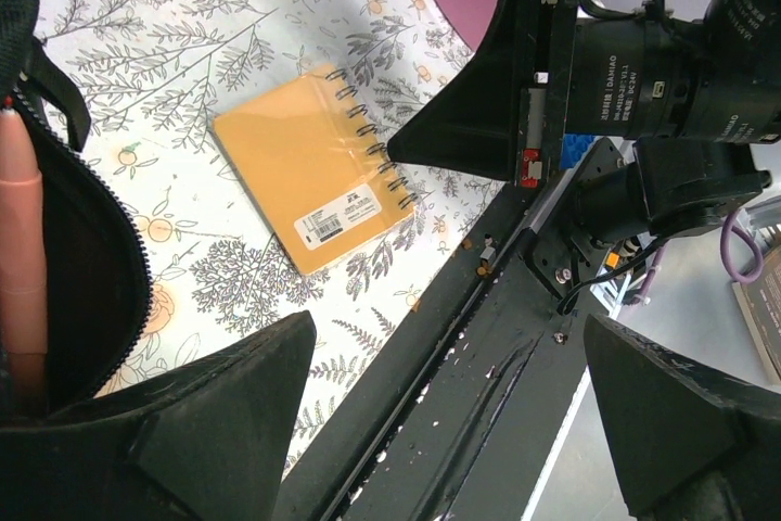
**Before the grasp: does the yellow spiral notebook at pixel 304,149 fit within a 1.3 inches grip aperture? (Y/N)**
N

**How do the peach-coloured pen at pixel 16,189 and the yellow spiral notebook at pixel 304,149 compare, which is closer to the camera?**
peach-coloured pen

